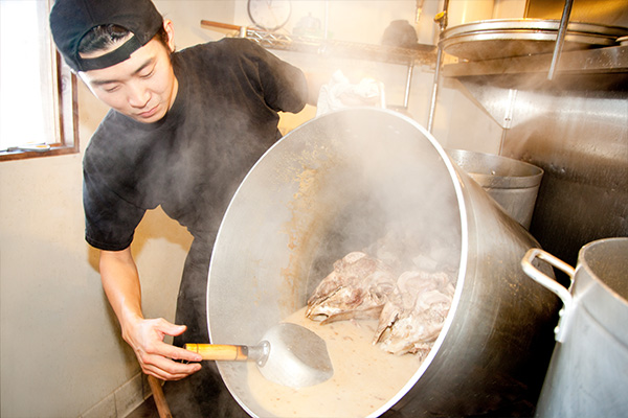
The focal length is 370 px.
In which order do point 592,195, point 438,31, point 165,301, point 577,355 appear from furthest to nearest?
point 438,31 → point 165,301 → point 592,195 → point 577,355

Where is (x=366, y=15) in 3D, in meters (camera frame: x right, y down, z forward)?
(0.43, -1.58, 3.01)

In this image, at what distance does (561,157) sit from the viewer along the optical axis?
1761 millimetres

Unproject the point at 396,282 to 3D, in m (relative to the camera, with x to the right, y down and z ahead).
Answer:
(0.29, 0.26, 1.29)

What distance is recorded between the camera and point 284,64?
4.94ft

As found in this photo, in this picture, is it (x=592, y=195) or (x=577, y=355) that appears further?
(x=592, y=195)

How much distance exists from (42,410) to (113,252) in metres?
0.93

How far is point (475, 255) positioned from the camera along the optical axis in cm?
67

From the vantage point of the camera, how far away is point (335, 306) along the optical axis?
1241 mm

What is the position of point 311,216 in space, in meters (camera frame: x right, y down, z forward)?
(-0.01, 0.03, 1.34)

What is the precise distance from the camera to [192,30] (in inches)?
94.8

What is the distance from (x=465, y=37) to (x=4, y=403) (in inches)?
88.9

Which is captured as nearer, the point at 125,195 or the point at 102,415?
the point at 125,195

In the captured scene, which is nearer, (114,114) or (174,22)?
(114,114)

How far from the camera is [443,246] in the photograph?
1.30m

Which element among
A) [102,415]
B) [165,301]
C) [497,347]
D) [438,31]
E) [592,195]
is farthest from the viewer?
[438,31]

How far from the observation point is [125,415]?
208 centimetres

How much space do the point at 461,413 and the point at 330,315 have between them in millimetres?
531

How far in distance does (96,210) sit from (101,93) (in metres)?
0.41

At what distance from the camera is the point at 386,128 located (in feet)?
3.07

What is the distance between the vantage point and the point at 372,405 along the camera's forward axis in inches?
37.8

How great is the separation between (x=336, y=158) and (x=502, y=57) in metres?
1.00

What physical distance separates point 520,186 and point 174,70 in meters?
1.28
